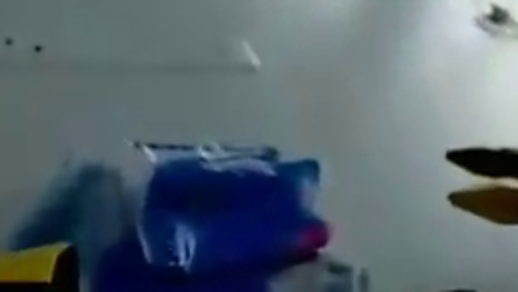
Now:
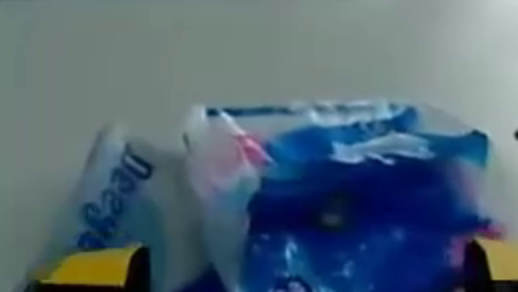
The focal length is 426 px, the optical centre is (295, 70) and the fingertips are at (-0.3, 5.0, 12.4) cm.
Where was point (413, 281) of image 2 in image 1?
[260, 250]
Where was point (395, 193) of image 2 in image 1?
[250, 194]
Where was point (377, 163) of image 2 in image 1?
[233, 174]
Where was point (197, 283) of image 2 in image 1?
[122, 242]
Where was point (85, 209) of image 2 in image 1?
[47, 206]
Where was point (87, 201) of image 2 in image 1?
[50, 201]
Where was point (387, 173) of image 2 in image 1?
[240, 180]
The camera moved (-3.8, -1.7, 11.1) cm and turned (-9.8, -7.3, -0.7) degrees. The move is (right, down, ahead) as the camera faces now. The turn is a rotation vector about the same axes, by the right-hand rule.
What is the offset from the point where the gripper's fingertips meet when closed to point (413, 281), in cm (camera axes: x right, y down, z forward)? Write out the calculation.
In image 1: (260, 250)
Lens distortion: significant, but it mostly cancels in the depth
Corrected for the turn = (260, 250) rotated by (9.8, 7.3, 0.7) degrees = (313, 169)
Disparity in y = 169 - 281 = -112 px
Pixels from centre = 169 - 70 = 99 px
Depth = (focal length · move down - pixels from centre · move ahead) / disparity = (426 · (-1.7) - 99 · 11.1) / (-112) = (-724.2 - 1098.9) / (-112) = -1823.1 / (-112) = 16.3 cm
Right of the camera ≈ 5.1 cm
Down from the camera ≈ 9.1 cm
From the fingertips = (right, down, depth) - fingertips = (5.1, 9.1, 16.3) - (-0.3, 5.0, 12.4) = (5.4, 4.1, 3.9) cm
Would the fingertips close on that exact spot? no
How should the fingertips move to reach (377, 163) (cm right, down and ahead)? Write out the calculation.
In image 1: (233, 174)
Lens distortion: small
Corrected for the turn = (233, 174) rotated by (9.8, 7.3, 0.7) degrees = (288, 98)
Disparity in x = 288 - 377 = -89 px
Pixels from centre = 288 - 295 = -7 px
Depth = (focal length · move right - pixels from centre · move ahead) / disparity = (426 · (-3.8) - (-7) · 11.1) / (-89) = (-1618.8 - (-77.7)) / (-89) = -1541.1 / (-89) = 17.3 cm
Right of the camera = (x - centre x) · depth / focal length = (377 - 295) · 17.3 / 426 = 3.3 cm
Down from the camera = (y - centre y) · depth / focal length = (163 - 70) · 17.3 / 426 = 3.8 cm
From the fingertips = (right, down, depth) - fingertips = (3.3, 3.8, 17.3) - (-0.3, 5.0, 12.4) = (3.6, -1.2, 4.9) cm
Would the fingertips close on that exact spot? no
